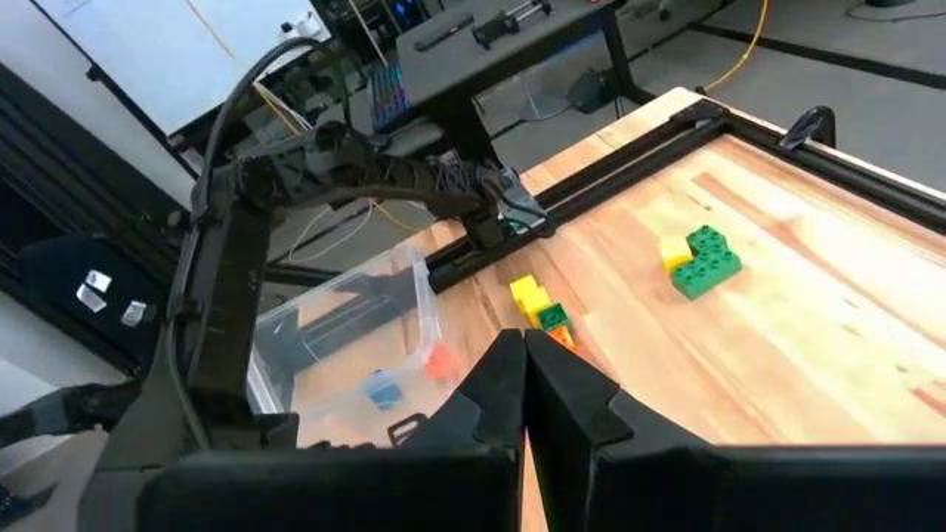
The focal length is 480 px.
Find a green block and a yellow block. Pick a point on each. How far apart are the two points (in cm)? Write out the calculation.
Green block: pixel (714, 266), depth ≈ 50.3 cm
Yellow block: pixel (674, 249), depth ≈ 53.0 cm
Gap in the image plane ≈ 3.7 cm
Depth gap = 53.0 − 50.3 = 2.7 cm
Distance = √(gap in the image plane² + depth gap²) = √(3.7² + 2.7²) = 4.6 cm
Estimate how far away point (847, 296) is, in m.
0.437
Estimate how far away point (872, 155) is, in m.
1.636
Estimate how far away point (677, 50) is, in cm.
279.6
